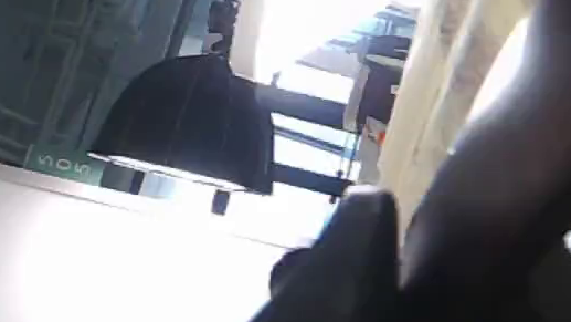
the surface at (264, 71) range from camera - 13.2 inches
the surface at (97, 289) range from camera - 162.2 inches
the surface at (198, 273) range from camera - 162.3 inches
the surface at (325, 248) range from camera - 4.0 inches
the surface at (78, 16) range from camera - 205.5 inches
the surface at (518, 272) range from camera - 3.6 inches
